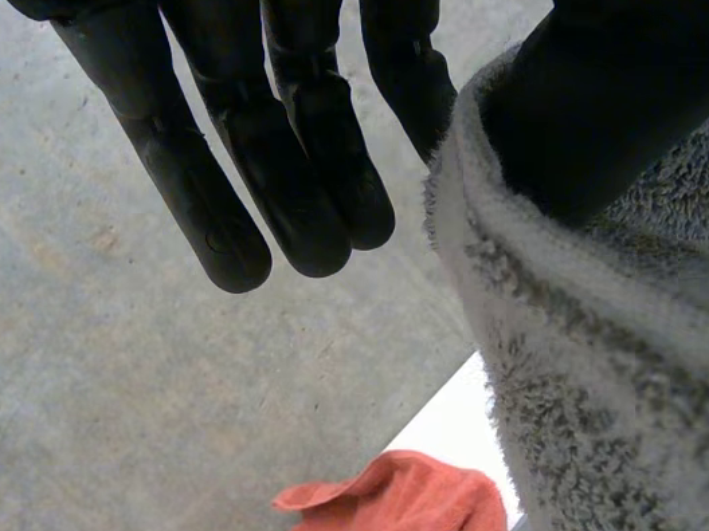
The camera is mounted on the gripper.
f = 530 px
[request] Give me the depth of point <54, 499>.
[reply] 22.6 in
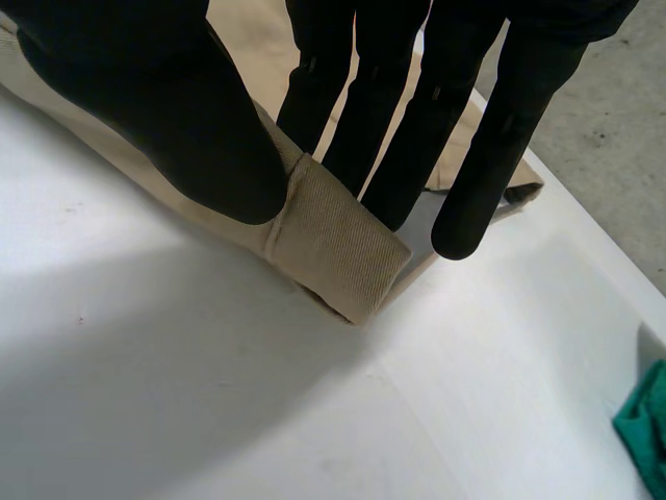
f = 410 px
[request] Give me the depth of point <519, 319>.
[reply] 10.6 in
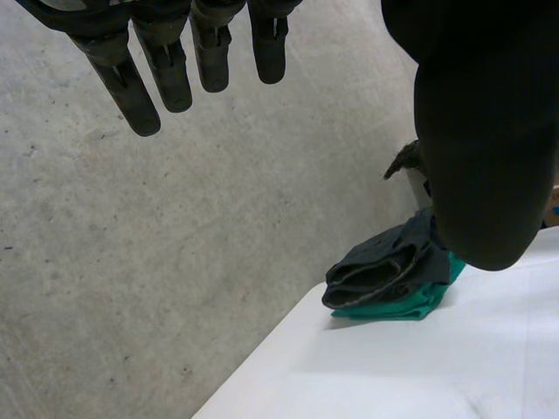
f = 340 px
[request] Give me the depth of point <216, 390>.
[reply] 27.3 in
